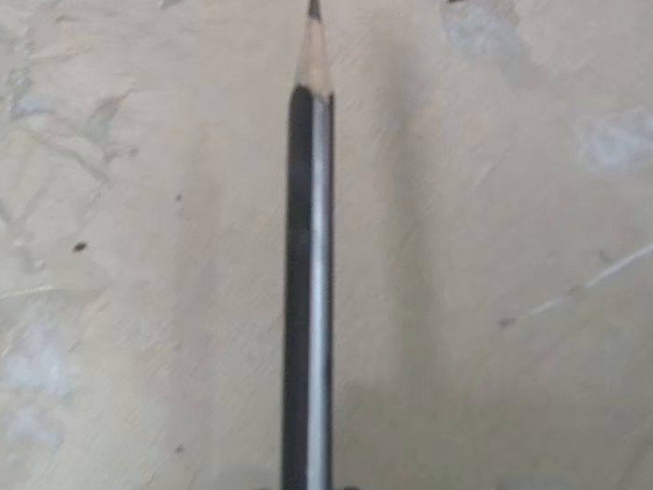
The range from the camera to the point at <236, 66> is 14.3 cm.
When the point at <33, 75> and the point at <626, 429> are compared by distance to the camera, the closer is the point at <626, 429>.
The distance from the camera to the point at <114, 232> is 14.3 cm.
